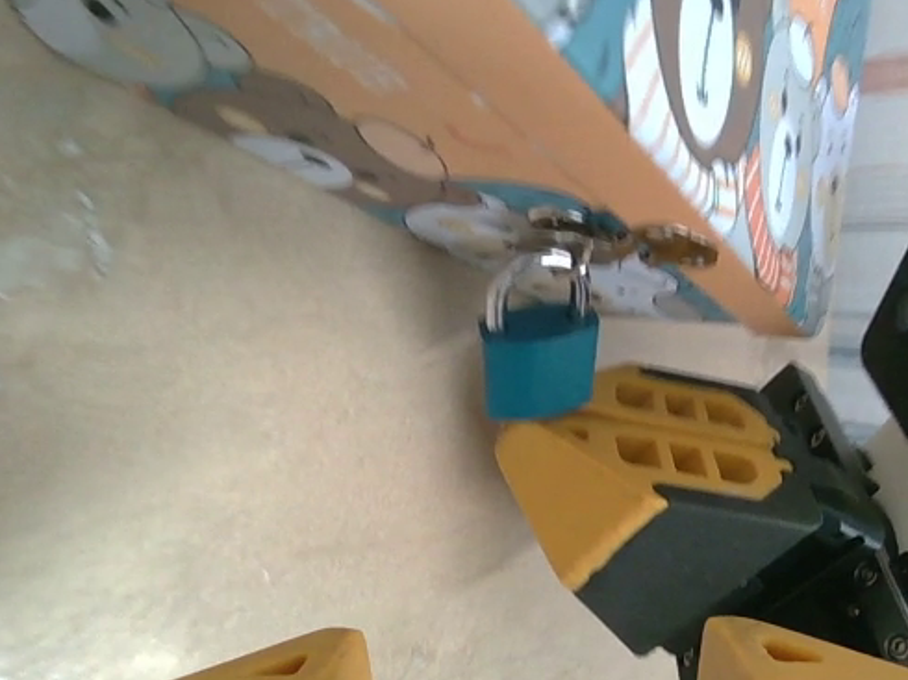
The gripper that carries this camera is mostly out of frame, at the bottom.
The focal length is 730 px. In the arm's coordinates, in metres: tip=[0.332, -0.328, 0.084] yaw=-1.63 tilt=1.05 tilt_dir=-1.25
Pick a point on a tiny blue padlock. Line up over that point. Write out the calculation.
Tiny blue padlock: pixel (540, 347)
Going straight down, the gripper lands at: (216, 555)
Offset right in the image ≈ 0.052 m
Offset up in the image ≈ 0.036 m
Image right, in the arm's axes = (cos(yaw), sin(yaw)) = (cos(-1.63), sin(-1.63)) = (-0.059, -0.998)
Image up, in the arm's axes = (-sin(yaw), cos(yaw)) = (0.998, -0.059)
Move = offset right × image right + offset up × image up = 0.052 × (-0.059, -0.998) + 0.036 × (0.998, -0.059) = (0.033, -0.054) m
New position = tip + move = (0.332, -0.328) + (0.033, -0.054) = (0.365, -0.382) m
Length of the move = √(0.033² + (-0.054)²) = 0.063 m
Lined up before the move (within 0.02 m)? 0.063 ≥ 0.02, so no
